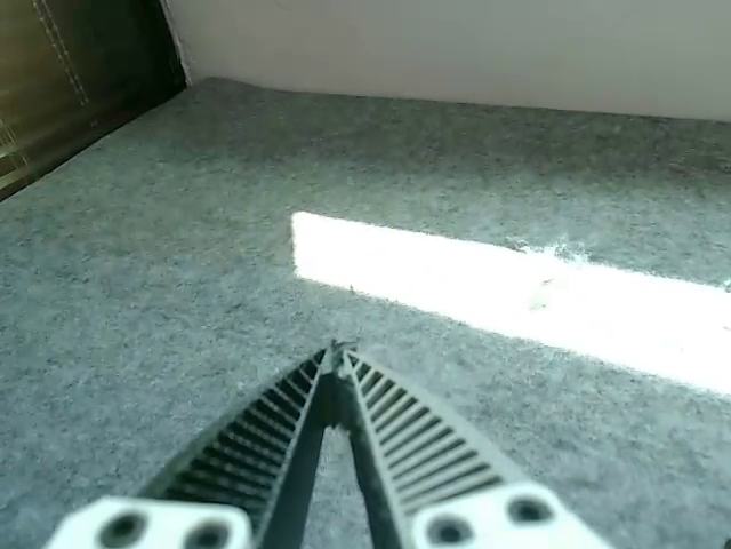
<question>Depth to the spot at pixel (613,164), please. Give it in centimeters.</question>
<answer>Maybe 35.2 centimeters.</answer>
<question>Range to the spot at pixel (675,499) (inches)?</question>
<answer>I'd estimate 7.4 inches.</answer>
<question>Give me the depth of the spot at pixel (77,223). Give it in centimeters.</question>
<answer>Somewhere near 37.8 centimeters.</answer>
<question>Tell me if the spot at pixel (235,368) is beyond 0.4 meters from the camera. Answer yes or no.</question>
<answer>No.</answer>
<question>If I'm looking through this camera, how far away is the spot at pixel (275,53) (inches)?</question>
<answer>I'd estimate 19.8 inches.</answer>
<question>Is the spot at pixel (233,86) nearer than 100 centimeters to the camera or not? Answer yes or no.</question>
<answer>Yes.</answer>
